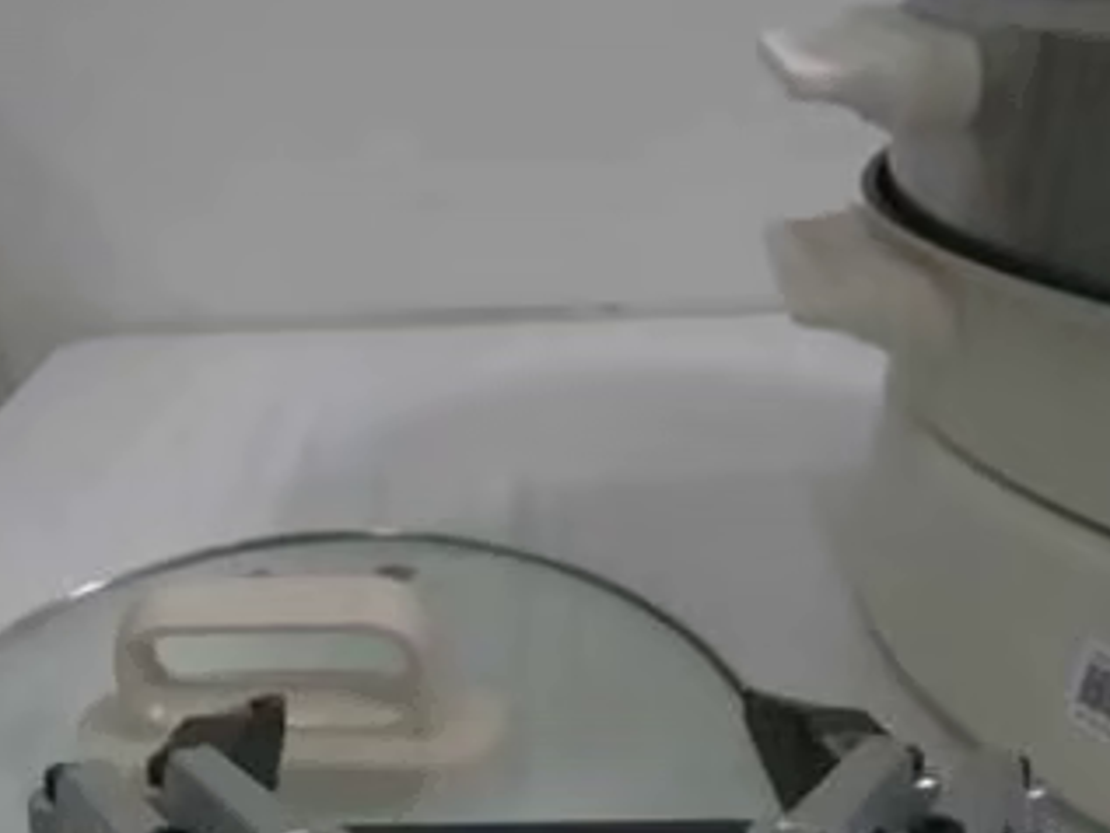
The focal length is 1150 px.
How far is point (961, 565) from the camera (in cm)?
31.7
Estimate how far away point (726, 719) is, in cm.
35.4
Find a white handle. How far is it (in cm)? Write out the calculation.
Pixel: (856, 288)
Edge pixels: (785, 299), (926, 271)
Size in pixels = √((926 - 785)² + (299 - 271)²) = 144 px
Actual size ≈ 3.8 cm
Depth = focal length × actual size / size in pixels = 1150 × 3.8 / 144 = 30.3 cm
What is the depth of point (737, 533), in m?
0.458
